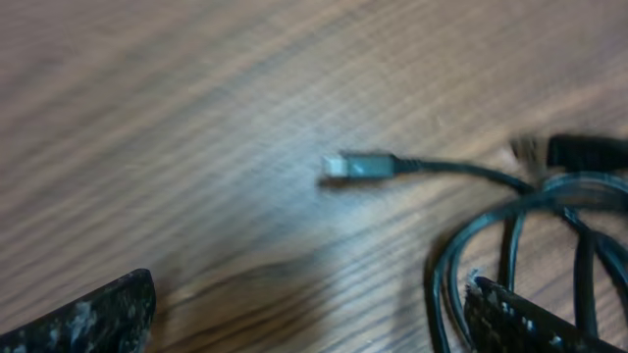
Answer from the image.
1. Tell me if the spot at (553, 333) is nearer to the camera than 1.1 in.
no
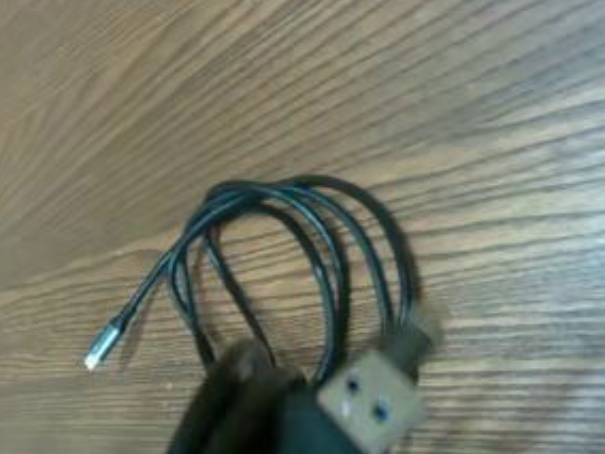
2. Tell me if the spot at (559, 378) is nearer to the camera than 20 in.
yes
